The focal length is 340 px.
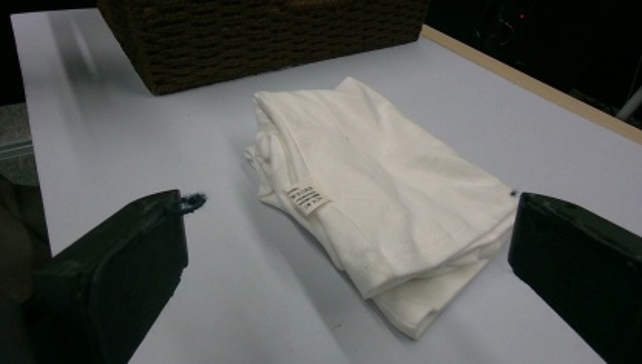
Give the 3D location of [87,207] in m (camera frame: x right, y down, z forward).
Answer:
(-0.157, 0.017, 0.223)

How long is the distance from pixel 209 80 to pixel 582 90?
1912 millimetres

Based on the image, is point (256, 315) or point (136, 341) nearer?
point (136, 341)

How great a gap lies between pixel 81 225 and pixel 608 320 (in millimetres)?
256

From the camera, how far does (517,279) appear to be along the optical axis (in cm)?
21.5

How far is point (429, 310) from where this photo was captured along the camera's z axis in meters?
0.185

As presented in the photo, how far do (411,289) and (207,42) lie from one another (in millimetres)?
280

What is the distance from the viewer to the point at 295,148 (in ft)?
0.702

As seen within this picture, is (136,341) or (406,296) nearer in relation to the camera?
(136,341)

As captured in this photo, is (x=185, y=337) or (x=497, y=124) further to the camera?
(x=497, y=124)

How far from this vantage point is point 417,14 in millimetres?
455

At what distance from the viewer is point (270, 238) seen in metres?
0.220

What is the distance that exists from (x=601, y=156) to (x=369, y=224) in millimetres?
288

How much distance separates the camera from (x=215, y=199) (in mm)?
239

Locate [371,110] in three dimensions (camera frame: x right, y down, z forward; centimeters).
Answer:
(4.1, -5.8, 27.2)

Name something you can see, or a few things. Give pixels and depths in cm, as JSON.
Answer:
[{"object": "cloth", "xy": [377, 198], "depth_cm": 19.9}]

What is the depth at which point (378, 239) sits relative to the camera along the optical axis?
0.583 ft

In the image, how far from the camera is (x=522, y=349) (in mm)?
184
